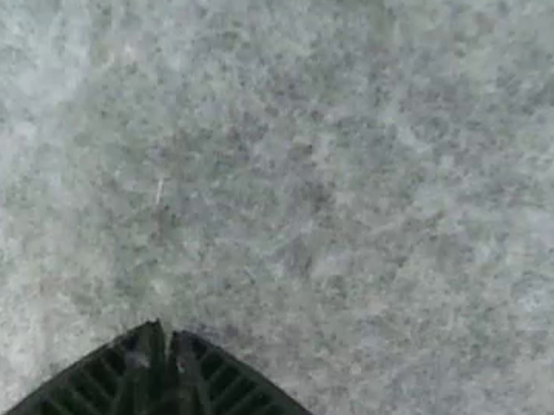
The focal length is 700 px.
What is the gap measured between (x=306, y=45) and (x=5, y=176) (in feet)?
0.20

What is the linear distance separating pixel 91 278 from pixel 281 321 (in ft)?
0.12

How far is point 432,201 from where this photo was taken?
12.5 centimetres

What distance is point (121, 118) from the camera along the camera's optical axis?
4.79 inches

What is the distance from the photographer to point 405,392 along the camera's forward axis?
128mm

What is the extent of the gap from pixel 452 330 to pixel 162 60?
70 mm

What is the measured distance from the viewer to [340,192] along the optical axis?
124 mm

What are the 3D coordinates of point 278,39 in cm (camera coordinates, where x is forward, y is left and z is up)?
(12.1, 0.0, 2.8)

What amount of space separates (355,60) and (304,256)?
0.04 meters

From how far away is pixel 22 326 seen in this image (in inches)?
5.06

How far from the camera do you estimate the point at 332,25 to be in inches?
4.76

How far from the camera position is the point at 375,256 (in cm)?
12.5

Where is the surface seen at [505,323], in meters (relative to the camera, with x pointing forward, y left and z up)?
(0.128, -0.040, -0.020)

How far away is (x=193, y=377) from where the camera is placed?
0.11m

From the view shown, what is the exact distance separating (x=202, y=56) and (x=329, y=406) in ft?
0.22

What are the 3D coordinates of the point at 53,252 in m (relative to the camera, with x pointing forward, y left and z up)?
(0.126, 0.041, -0.008)

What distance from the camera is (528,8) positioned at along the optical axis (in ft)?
0.40

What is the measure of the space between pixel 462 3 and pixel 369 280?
1.91 inches
